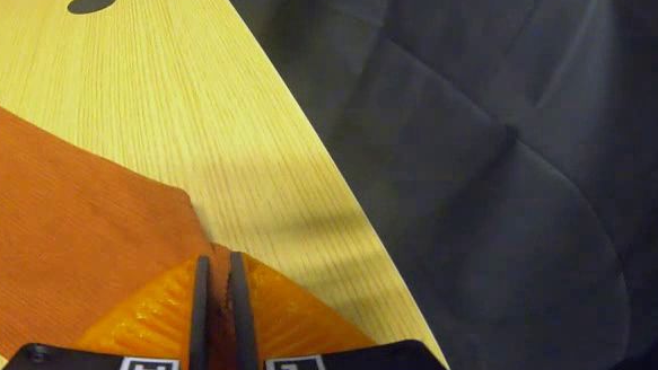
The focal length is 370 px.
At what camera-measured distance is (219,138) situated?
7.78 inches

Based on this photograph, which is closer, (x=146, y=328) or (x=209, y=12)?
(x=146, y=328)

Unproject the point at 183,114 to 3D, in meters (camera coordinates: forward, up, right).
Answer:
(0.203, 0.048, -0.088)

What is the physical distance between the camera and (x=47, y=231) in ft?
0.439

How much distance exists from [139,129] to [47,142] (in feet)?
0.196

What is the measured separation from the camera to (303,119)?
0.218 m

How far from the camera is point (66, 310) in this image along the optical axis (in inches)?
4.52

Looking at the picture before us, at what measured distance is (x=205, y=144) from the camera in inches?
7.60

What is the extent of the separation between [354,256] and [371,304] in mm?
28

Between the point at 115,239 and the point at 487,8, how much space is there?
510mm

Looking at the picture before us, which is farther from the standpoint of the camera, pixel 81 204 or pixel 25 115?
pixel 25 115

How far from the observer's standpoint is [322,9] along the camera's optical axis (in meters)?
0.532

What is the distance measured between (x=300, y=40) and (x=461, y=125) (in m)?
0.316

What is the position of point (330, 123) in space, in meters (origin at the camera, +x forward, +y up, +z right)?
(0.735, 0.141, 0.004)

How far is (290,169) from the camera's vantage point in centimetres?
19.4

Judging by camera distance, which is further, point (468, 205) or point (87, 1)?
point (468, 205)

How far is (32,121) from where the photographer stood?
175mm
